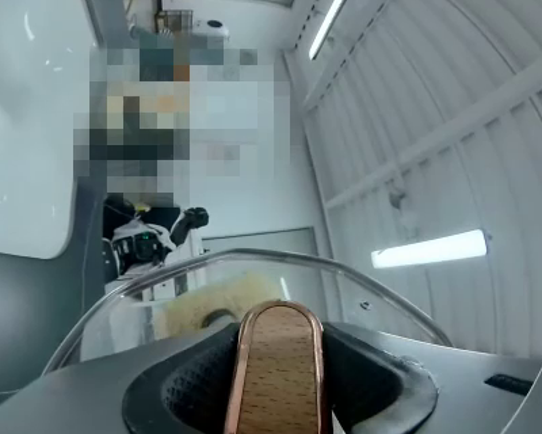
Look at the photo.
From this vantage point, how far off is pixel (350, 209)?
291.4 centimeters
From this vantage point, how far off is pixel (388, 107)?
202.9 centimeters
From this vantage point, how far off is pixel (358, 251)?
280.0 centimeters
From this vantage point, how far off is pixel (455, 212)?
144.1 centimeters
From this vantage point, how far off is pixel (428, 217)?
171.7 centimeters
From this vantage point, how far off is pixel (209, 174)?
289.2 centimeters
